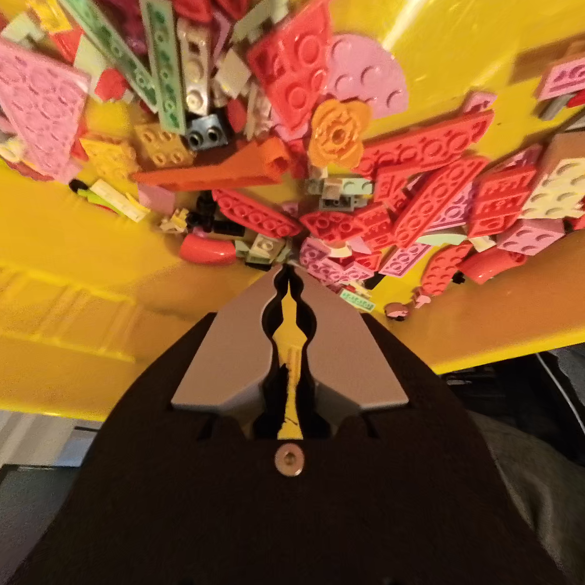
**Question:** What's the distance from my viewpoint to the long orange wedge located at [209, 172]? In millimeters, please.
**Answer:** The image puts the long orange wedge located at [209, 172] at a depth of 96 mm.

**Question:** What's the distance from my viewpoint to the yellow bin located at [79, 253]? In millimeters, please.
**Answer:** The image puts the yellow bin located at [79, 253] at a depth of 120 mm.

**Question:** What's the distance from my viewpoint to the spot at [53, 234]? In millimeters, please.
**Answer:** The image puts the spot at [53, 234] at a depth of 118 mm.

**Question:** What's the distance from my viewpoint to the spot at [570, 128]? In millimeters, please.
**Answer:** The image puts the spot at [570, 128] at a depth of 84 mm.

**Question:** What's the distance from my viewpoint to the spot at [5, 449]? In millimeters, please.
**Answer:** The image puts the spot at [5, 449] at a depth of 1454 mm.

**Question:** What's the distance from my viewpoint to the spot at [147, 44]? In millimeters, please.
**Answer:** The image puts the spot at [147, 44] at a depth of 70 mm.

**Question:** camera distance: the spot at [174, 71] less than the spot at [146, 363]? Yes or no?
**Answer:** Yes.

